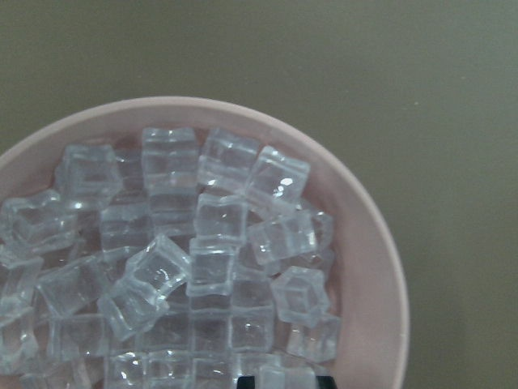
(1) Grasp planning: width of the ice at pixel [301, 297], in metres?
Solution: 0.026 m
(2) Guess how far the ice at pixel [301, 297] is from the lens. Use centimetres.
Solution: 18.7 cm
